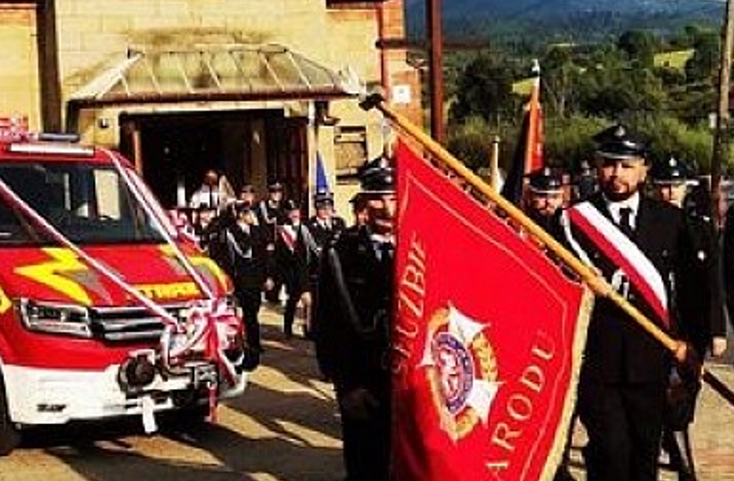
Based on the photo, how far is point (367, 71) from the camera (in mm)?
25154

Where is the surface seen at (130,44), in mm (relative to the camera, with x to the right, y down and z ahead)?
(-4155, -3435, 20695)

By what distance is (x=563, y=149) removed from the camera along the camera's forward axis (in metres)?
56.4

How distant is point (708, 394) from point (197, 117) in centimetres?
1318

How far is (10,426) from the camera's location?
27.8 ft

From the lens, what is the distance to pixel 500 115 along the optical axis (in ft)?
233

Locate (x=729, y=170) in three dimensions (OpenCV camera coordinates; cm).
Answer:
(1347, -260, 4495)

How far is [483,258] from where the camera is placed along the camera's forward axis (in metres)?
4.75

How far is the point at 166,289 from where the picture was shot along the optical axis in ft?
28.7

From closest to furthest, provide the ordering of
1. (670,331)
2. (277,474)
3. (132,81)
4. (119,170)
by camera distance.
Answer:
1. (670,331)
2. (277,474)
3. (119,170)
4. (132,81)

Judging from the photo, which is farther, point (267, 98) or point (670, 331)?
point (267, 98)

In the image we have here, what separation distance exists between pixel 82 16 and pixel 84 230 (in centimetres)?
1207

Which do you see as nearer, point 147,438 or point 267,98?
point 147,438

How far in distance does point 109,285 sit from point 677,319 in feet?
14.4

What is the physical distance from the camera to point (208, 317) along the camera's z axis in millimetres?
8846

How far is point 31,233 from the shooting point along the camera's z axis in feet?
29.2

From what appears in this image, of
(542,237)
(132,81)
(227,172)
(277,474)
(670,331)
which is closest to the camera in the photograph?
(542,237)

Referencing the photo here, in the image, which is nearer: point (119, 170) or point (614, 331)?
point (614, 331)

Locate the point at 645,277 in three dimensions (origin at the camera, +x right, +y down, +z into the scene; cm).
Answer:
(126, 17, 547)

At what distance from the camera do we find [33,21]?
21.4 m

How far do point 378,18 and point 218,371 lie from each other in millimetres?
17464

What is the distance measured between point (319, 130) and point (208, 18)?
2892mm

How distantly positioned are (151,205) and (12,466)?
2438 mm
